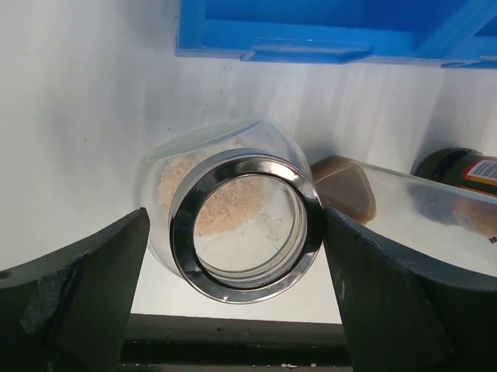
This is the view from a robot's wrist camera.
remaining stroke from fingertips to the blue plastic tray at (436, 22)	9.7 centimeters.
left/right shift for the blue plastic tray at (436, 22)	11.2 centimeters right.
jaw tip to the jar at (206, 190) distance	3.1 centimeters.
